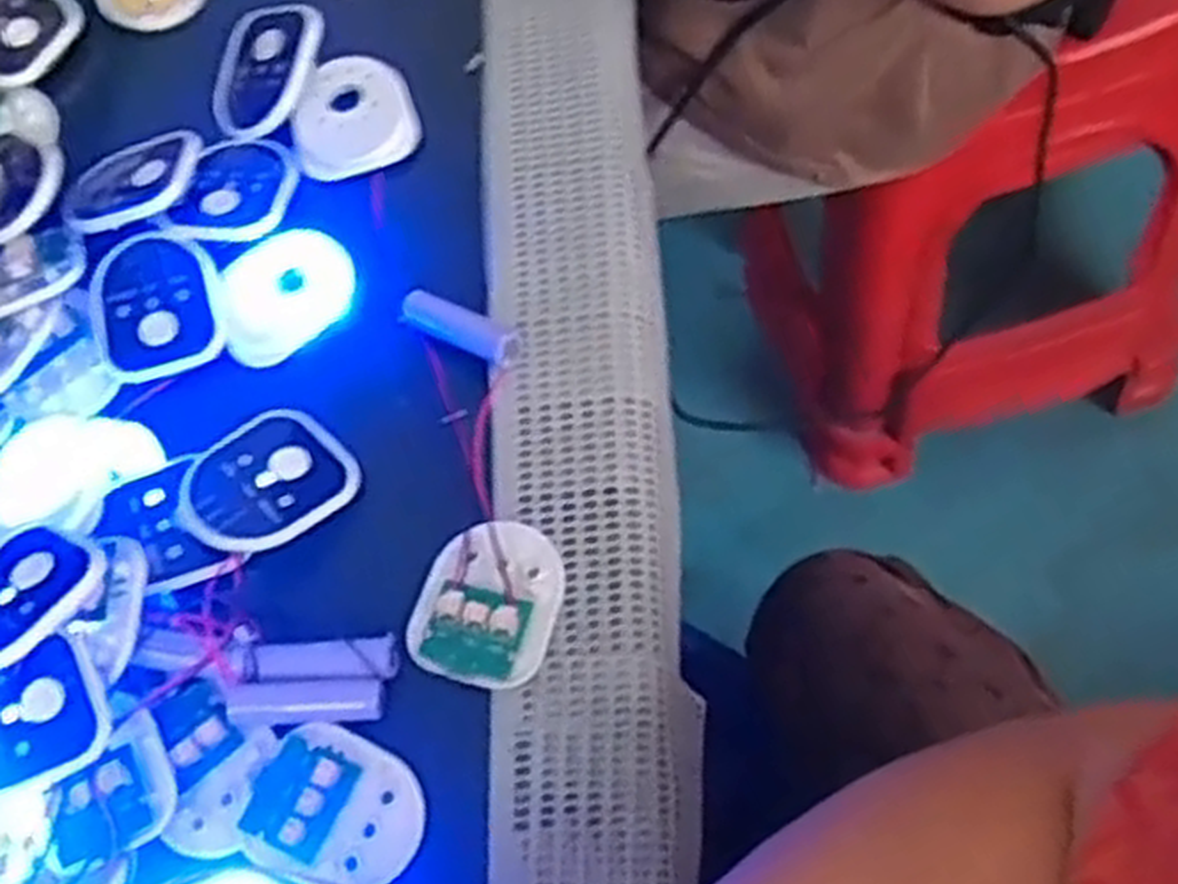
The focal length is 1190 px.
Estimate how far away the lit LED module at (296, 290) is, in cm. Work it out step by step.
Opposite edges: (288, 230), (288, 359)
Real span ≈ 5.1 cm
Span in pixels = 359 - 230 = 129 px
Distance = focal length * real span / span in pixels = 1190 * 5.1 / 129 = 47.0 cm
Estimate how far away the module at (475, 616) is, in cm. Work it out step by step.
Opposite edges: (518, 521), (461, 684)
Real span ≈ 6.0 cm
Span in pixels = sqrt((518 - 461)^2 + (684 - 521)^2) = 173 px
Distance = focal length * real span / span in pixels = 1190 * 6.0 / 173 = 41.3 cm
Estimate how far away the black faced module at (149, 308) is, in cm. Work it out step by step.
Opposite edges: (147, 232), (147, 382)
Real span ≈ 5.9 cm
Span in pixels = 382 - 232 = 150 px
Distance = focal length * real span / span in pixels = 1190 * 5.9 / 150 = 46.8 cm
